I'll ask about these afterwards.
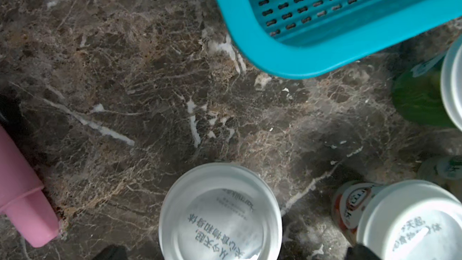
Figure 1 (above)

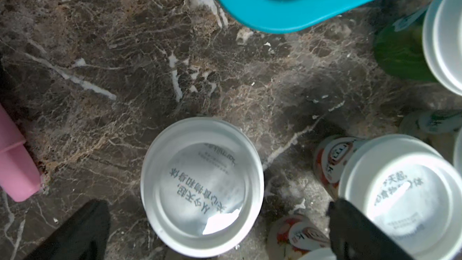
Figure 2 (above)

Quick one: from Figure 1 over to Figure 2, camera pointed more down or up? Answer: down
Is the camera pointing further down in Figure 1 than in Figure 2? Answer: no
